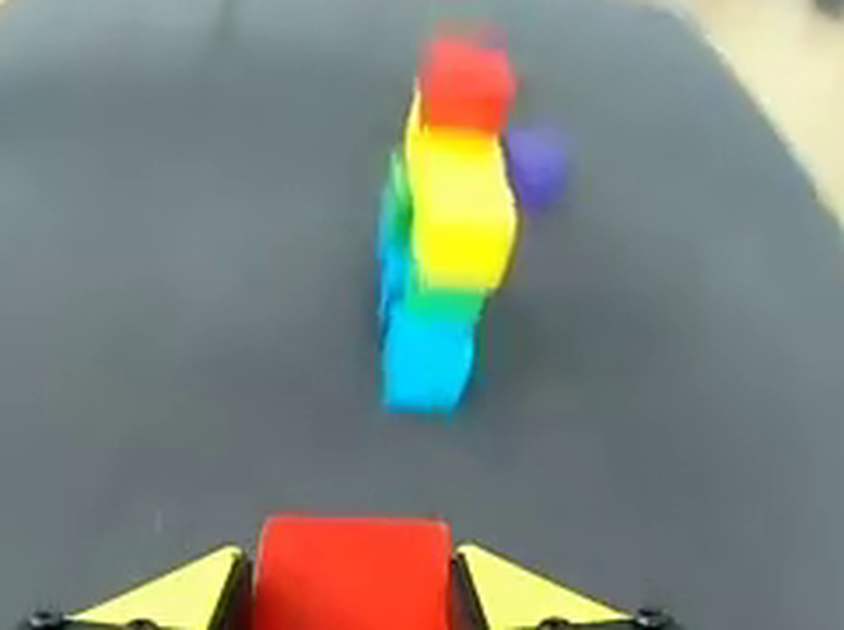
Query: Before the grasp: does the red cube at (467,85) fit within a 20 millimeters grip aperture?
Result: no
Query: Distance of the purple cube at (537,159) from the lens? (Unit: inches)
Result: 16.1
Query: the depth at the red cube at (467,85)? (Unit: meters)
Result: 0.277
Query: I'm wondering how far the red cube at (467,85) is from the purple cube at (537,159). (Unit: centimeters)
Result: 14.3
